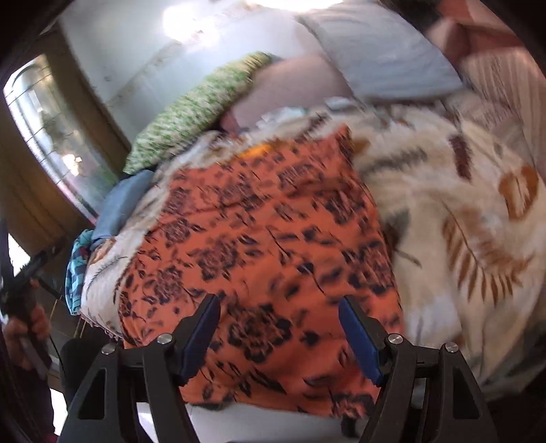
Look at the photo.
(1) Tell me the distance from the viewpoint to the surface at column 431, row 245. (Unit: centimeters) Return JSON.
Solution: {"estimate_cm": 19.6}
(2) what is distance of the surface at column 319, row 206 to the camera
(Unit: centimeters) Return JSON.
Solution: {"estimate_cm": 30.1}
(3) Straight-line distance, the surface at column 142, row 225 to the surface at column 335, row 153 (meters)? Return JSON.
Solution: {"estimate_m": 0.501}
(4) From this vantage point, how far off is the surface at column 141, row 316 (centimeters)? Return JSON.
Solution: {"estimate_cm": 29.7}
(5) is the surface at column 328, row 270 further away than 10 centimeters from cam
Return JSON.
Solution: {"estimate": true}
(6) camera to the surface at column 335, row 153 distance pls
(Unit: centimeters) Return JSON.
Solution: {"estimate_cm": 33.0}
